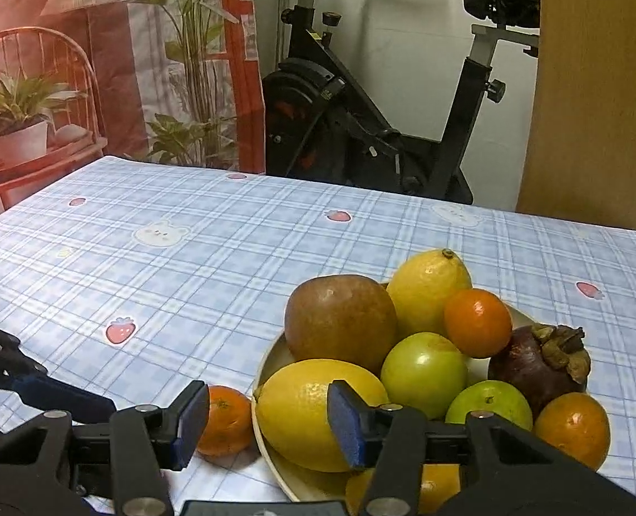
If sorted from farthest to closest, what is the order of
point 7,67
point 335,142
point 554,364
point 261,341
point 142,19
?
point 335,142 → point 142,19 → point 7,67 → point 261,341 → point 554,364

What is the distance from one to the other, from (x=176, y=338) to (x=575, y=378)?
9.69 inches

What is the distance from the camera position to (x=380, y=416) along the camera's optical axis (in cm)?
9.4

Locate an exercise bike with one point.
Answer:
(380, 104)

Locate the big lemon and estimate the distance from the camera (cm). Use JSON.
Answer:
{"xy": [307, 410], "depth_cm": 16.2}

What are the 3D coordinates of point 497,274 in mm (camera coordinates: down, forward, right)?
(12, 336, 156)

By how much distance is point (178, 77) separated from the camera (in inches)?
38.68

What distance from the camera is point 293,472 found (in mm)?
171

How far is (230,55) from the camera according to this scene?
1.058 m

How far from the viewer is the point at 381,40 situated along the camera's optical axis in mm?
1250

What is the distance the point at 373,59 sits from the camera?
1.304 m

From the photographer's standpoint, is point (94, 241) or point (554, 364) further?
point (94, 241)

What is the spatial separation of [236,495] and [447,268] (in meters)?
0.165

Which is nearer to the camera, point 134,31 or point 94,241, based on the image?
point 94,241

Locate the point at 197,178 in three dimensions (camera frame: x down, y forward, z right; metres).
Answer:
(-0.106, 0.520, -0.156)

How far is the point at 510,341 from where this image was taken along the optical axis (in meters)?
0.196

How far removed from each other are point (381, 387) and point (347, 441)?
80 millimetres

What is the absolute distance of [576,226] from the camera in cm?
43.0

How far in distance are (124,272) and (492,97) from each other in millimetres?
829
